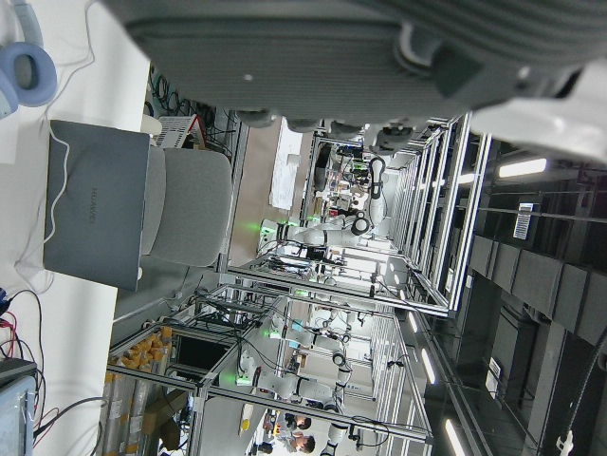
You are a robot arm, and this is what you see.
(1) How far back from the lens is the grey laptop at x=96, y=214?
1: 48.5 centimetres 2: 87.9 centimetres 3: 159.3 centimetres 4: 26.7 centimetres
Solution: 2: 87.9 centimetres
(2) Please compute the straight-line distance between the grey laptop at x=96, y=214 and point x=27, y=70.
1: 60.1 centimetres 2: 272.7 centimetres 3: 128.0 centimetres 4: 28.2 centimetres
Solution: 4: 28.2 centimetres
(3) How long would a straight line from point x=363, y=48 to point x=20, y=222 be?
1: 44.9 centimetres 2: 93.1 centimetres
Solution: 2: 93.1 centimetres
(4) How far away does point x=20, y=222 sit from the point where this was shot?
1: 83.7 centimetres 2: 40.4 centimetres
Solution: 1: 83.7 centimetres
(5) How far away does point x=133, y=35 sit from the point where this was shot?
1: 9.6 centimetres 2: 4.4 centimetres
Solution: 1: 9.6 centimetres
(6) checking depth order, point x=49, y=300 or point x=319, y=99 nearer the camera?
1: point x=319, y=99 2: point x=49, y=300
Solution: 1: point x=319, y=99
(7) Compute the depth of point x=27, y=70 in camera coordinates.
1: 77.9 centimetres 2: 165.6 centimetres
Solution: 1: 77.9 centimetres
(8) From where this photo was taken, how far away is point x=363, y=48?
1: 5.5 centimetres 2: 3.3 centimetres 3: 9.1 centimetres
Solution: 3: 9.1 centimetres
